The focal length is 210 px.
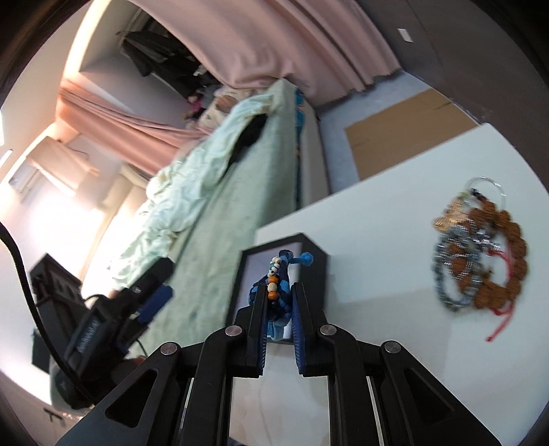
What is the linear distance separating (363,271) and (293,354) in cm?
12.3

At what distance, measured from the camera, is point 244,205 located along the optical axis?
19.64 inches

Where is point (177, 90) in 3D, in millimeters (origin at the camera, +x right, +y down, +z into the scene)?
(-1043, -1518, 1638)

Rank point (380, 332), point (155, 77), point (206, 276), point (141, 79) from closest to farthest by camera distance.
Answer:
point (380, 332) < point (206, 276) < point (141, 79) < point (155, 77)

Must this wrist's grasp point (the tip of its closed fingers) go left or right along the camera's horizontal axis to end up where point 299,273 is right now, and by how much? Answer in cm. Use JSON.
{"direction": "right", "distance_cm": 2.0}

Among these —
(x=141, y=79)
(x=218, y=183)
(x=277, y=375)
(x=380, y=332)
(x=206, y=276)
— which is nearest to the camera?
(x=380, y=332)

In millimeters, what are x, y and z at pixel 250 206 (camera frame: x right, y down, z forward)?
(-62, -68, 480)

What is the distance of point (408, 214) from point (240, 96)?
170.3cm

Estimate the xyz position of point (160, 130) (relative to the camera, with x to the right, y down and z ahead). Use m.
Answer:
(-1.090, -0.984, 1.564)

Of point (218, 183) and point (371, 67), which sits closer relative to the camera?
point (218, 183)

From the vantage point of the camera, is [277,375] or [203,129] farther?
[203,129]

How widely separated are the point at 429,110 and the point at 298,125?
0.715 meters

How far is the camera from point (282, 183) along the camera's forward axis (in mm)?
547

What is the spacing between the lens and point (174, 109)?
1882 millimetres

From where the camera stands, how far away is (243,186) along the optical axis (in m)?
0.567

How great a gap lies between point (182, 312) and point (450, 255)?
1.694ft

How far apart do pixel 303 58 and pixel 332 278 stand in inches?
58.55

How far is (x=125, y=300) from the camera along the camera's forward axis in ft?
0.339

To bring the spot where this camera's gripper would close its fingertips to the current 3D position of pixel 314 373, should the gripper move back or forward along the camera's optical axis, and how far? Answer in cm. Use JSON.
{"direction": "back", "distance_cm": 6.6}

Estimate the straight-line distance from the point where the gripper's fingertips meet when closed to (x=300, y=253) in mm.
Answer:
86

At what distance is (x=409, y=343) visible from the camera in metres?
0.141

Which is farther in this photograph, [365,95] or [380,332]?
[365,95]

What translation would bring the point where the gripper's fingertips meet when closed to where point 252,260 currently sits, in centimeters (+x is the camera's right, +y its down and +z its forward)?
(-3.5, -0.4, 14.7)

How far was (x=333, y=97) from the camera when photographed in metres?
1.301

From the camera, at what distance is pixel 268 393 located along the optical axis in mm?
204

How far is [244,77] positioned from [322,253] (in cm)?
145.0

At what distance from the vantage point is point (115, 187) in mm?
1845
